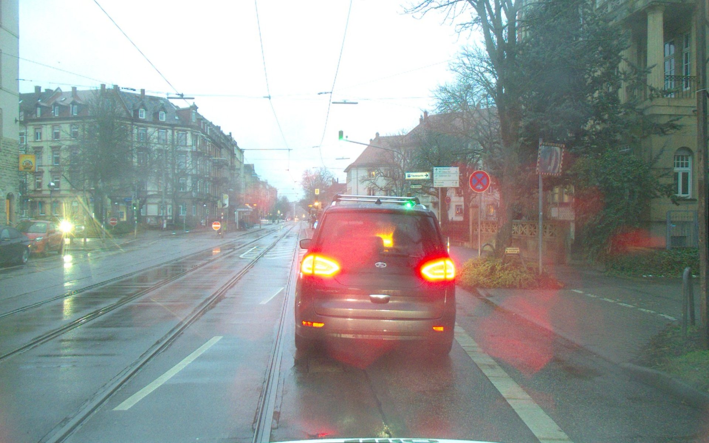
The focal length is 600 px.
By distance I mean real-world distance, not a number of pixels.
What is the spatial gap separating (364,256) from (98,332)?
433 cm

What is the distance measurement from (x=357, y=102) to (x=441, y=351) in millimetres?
33599

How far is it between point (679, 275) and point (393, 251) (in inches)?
479

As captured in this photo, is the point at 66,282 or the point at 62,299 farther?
the point at 66,282

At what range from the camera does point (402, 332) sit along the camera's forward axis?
6.08 m

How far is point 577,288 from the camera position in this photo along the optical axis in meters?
13.3

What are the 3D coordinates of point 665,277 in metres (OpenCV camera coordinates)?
(7.77, 1.45, 15.15)

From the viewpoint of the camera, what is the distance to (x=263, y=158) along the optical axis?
154 ft

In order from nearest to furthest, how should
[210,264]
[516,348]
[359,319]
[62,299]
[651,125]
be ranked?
1. [359,319]
2. [516,348]
3. [62,299]
4. [651,125]
5. [210,264]

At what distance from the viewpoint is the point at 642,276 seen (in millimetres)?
15223

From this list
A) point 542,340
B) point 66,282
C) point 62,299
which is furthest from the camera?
point 66,282

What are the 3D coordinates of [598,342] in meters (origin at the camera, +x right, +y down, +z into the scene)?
(3.14, 1.57, 7.86)

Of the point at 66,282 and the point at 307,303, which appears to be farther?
the point at 66,282

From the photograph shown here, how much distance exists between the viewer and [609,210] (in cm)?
1626

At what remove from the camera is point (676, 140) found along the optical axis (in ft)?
71.3

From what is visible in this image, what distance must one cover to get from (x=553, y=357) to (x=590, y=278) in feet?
28.2

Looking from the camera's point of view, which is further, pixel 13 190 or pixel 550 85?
pixel 13 190

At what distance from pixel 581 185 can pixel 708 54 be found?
36.2ft

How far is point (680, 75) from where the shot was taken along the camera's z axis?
867 inches

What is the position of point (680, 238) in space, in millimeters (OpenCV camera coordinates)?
(11698, 705, 21757)

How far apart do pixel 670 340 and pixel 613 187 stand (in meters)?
9.43

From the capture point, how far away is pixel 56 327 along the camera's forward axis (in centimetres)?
843

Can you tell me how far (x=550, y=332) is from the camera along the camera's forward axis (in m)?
8.87
